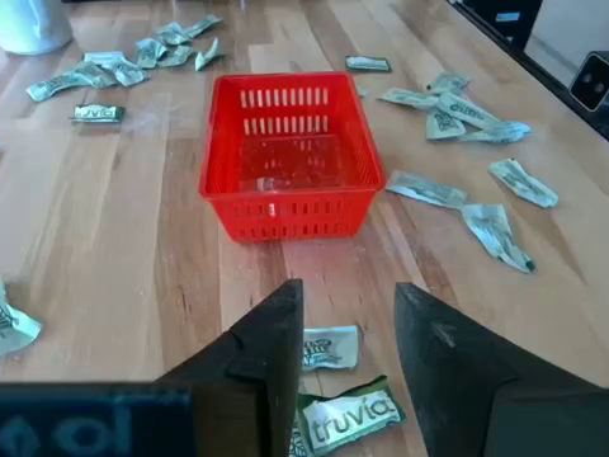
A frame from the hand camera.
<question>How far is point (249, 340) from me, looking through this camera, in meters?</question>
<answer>It's roughly 0.072 meters from the lens.</answer>
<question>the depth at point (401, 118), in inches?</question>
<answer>About 15.8 inches from the camera.</answer>
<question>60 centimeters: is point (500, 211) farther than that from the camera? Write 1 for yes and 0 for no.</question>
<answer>0</answer>
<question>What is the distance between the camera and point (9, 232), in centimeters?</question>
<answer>Roughly 30.5 centimeters from the viewpoint.</answer>
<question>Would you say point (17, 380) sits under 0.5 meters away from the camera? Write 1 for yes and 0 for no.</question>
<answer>1</answer>
